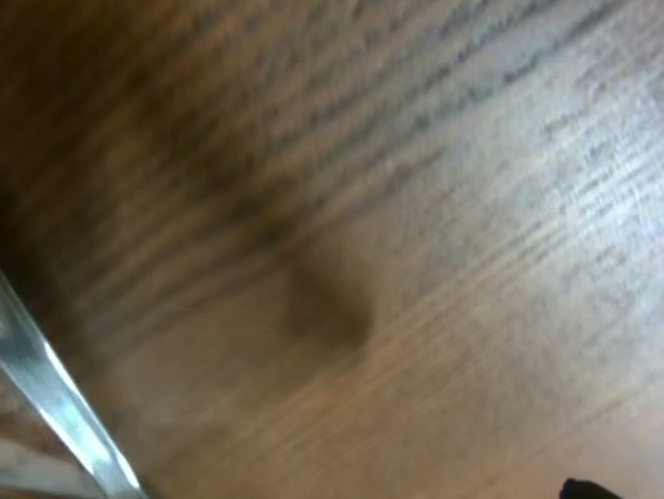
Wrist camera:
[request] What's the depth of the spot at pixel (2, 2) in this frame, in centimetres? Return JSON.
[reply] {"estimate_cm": 7.8}
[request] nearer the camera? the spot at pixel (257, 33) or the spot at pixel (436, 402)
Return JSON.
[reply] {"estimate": "spot at pixel (257, 33)"}
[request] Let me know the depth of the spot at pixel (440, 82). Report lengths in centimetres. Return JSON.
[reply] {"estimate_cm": 9.7}
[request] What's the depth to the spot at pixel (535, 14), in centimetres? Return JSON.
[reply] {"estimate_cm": 9.5}
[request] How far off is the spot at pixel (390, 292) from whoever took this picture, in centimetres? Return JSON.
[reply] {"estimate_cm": 11.4}
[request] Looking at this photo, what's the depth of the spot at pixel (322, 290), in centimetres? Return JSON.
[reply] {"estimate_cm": 11.0}
